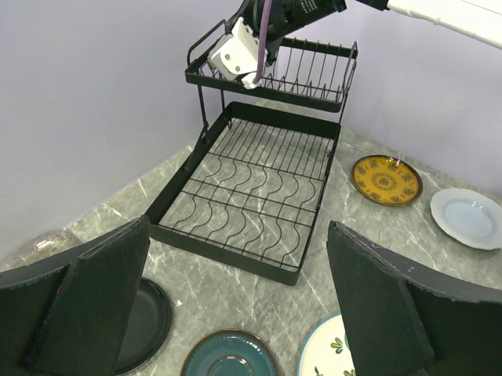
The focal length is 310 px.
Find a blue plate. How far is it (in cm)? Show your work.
Position in the image: (230, 352)
Edges: (190, 352), (270, 352)
Size in pixels = 270 − 190 = 80 px
Physical size ≈ 11.7 cm
Depth = focal length × physical size ÷ size in pixels = 310 × 11.7 ÷ 80 = 45.3 cm
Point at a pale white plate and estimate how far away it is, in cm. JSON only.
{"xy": [466, 215], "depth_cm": 61.6}
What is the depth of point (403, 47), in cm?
64.4
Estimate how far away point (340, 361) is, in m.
0.44
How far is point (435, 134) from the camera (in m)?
0.70
